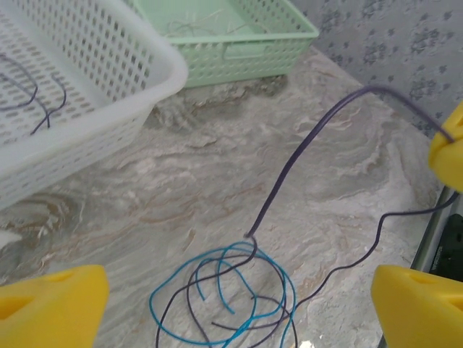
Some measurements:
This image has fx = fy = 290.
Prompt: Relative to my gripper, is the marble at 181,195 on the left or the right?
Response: Left

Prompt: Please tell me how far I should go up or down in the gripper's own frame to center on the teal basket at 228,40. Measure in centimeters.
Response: Up: 7.1 cm

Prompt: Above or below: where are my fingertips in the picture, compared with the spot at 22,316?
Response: Above

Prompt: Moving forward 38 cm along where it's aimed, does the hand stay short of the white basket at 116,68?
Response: No

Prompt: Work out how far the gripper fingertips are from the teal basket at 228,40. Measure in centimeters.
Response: 30.7 cm

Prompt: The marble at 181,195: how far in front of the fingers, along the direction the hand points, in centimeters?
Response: 18.6 cm

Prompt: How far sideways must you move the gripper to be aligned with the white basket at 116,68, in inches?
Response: Left: 4.9 in

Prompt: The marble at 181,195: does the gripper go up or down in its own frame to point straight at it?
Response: Down

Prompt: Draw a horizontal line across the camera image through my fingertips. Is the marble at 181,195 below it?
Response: No

